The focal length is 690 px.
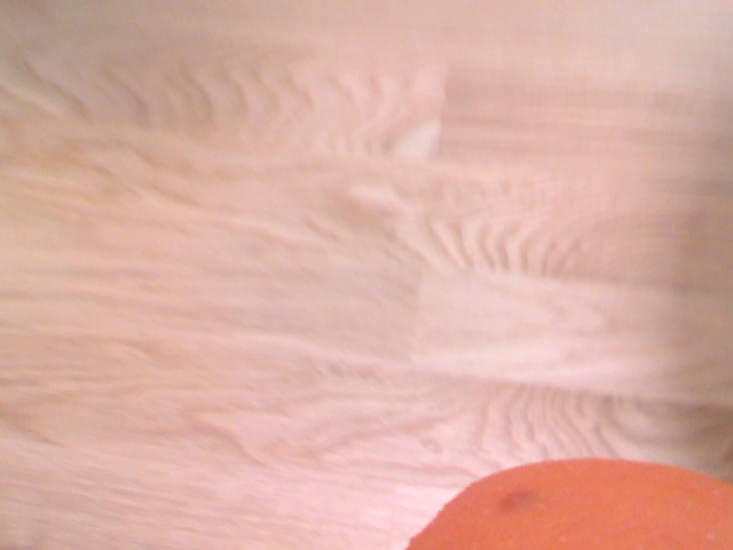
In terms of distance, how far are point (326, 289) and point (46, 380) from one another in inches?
5.08

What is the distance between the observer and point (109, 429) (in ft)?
1.002

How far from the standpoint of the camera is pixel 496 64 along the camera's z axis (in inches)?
12.91

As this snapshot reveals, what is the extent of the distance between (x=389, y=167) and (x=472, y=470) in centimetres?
14.1

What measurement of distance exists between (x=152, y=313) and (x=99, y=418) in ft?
0.166

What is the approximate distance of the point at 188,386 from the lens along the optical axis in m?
0.308

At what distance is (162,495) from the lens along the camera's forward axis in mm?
302

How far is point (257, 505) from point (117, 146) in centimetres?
17.3

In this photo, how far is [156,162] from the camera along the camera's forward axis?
0.320 metres

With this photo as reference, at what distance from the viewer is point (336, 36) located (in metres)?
0.328

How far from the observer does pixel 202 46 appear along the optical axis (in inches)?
12.85

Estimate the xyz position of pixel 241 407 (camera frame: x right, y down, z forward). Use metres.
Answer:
(-0.056, 0.061, 0.307)

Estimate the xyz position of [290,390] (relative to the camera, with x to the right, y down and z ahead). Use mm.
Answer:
(-34, 54, 309)

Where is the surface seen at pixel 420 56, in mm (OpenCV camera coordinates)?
(25, -100, 328)

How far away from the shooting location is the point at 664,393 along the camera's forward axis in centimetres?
31.0

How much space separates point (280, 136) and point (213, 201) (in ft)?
0.140

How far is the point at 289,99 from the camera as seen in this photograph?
32.5 cm

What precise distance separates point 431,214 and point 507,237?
37 mm
